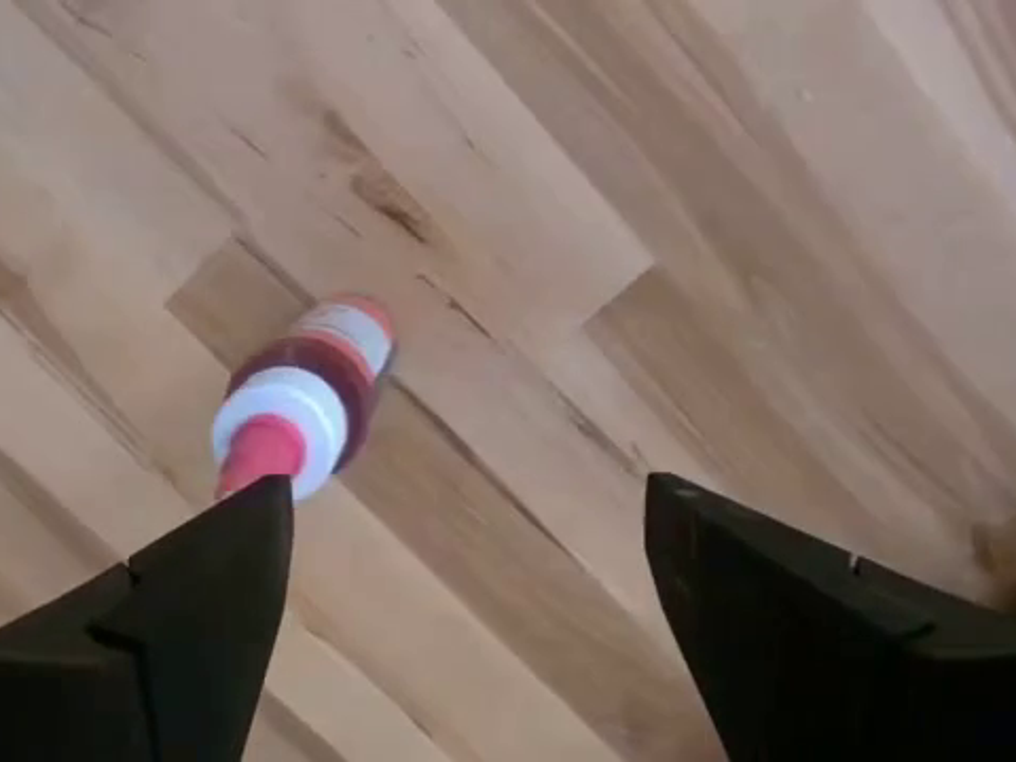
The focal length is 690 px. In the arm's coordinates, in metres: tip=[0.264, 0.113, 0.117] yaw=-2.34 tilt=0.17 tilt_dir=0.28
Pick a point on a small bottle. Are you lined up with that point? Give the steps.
Small bottle: pixel (288, 426)
Spot straight below the gripper: (496, 336)
Error right in the image ≈ -0.040 m
Error up in the image ≈ 0.000 m
Image right, in the arm's axes = (cos(yaw), sin(yaw)) = (cos(-2.34), sin(-2.34)) = (-0.696, -0.718)
Image up, in the arm's axes = (-sin(yaw), cos(yaw)) = (0.718, -0.696)
Move = error right × image right + error up × image up = -0.040 × (-0.696, -0.718) + 0.000 × (0.718, -0.696) = (0.028, 0.029) m
Target = tip + move = (0.264, 0.113) + (0.028, 0.029) = (0.292, 0.142) m
Length of the move = √(0.028² + 0.029²) = 0.040 m
Lined up (within 0.02 m)? 0.040 ≥ 0.02, so no
